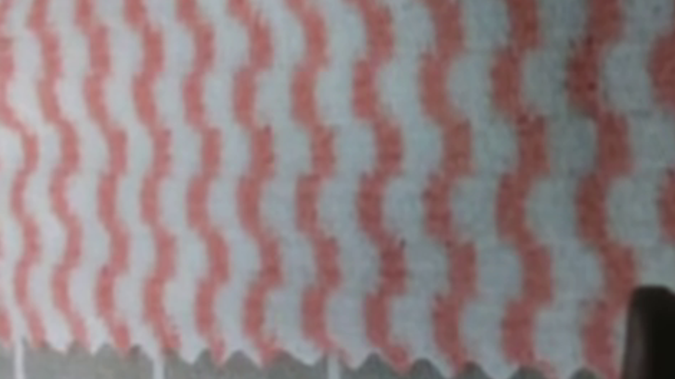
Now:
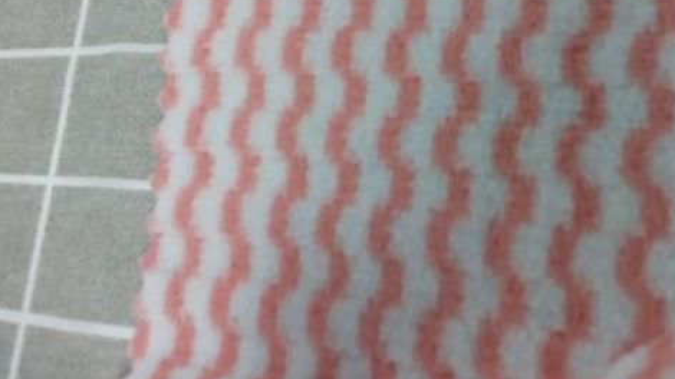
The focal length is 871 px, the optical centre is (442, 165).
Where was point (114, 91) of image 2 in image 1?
out of view
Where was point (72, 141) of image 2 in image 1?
out of view
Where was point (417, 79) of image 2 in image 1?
out of view
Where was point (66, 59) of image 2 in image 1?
out of view
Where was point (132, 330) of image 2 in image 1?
out of view
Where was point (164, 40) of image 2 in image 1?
out of view
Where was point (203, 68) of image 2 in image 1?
out of view
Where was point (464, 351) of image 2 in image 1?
out of view
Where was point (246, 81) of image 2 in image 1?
out of view
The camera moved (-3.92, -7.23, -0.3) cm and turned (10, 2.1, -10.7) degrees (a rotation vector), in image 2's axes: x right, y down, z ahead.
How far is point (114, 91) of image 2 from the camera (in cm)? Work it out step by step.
Match in image 1: out of view, so can't triangulate
Estimated depth ~ 24.6 cm
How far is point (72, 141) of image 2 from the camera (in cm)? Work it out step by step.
Match in image 1: out of view, so can't triangulate
Estimated depth ~ 24.9 cm
